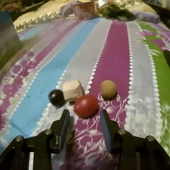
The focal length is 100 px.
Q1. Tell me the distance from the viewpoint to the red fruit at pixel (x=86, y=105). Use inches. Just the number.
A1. 4.6

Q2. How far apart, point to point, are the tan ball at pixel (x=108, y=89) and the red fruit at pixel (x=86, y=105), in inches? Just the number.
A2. 1.5

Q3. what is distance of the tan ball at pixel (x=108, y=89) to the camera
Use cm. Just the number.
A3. 12.9

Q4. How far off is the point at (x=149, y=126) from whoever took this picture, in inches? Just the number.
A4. 3.8

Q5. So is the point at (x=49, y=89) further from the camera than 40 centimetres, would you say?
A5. no

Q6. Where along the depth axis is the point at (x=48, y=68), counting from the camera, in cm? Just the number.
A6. 20.6

